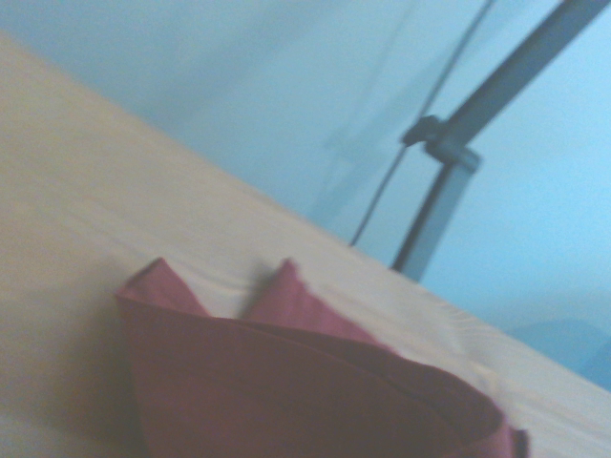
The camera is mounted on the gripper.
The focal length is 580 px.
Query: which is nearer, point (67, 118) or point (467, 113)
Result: Point (67, 118)
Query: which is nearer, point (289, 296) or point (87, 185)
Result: Point (87, 185)
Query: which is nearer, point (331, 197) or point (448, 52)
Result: Point (448, 52)
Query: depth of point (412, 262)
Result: 53.7 centimetres
